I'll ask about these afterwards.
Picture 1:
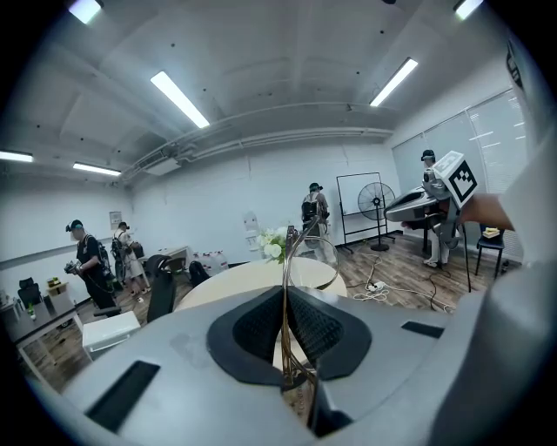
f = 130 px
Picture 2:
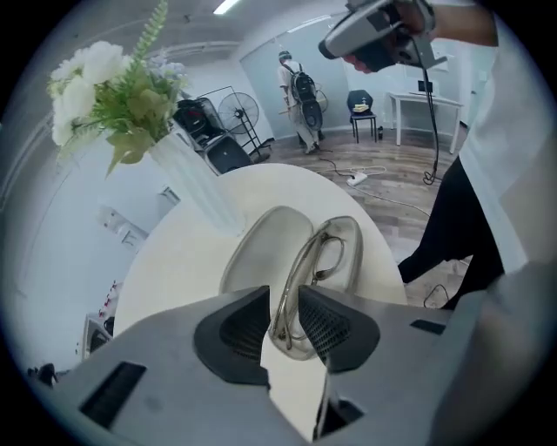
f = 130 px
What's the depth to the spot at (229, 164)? ~0.91m
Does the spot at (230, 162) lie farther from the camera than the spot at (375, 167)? no
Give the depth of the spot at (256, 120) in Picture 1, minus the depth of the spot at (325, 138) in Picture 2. 0.34m
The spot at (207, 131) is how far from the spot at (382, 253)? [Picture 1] ~4.42m
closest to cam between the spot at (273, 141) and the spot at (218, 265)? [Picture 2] the spot at (218, 265)
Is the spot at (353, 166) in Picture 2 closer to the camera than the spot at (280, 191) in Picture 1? yes
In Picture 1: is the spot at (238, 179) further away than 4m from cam no
